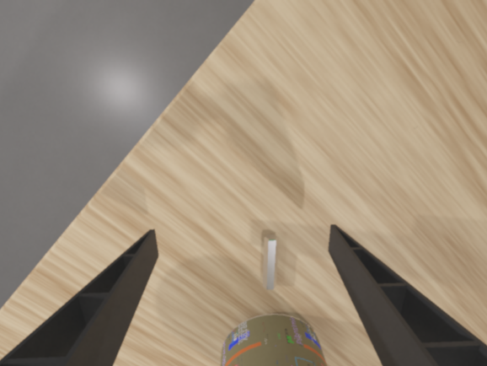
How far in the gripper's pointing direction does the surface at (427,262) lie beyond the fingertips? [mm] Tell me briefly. The gripper's remaining advance to be level with the surface at (427,262) is 30 millimetres.
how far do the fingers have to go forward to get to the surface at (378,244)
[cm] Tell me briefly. Looking down the gripper's axis, the fingertips are behind the surface at (378,244) by 3.0 centimetres.
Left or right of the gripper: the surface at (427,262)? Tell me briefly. Measured against the claw, the surface at (427,262) lies right.
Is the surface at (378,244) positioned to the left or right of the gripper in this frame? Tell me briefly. In this image, the surface at (378,244) sits on the gripper's right.
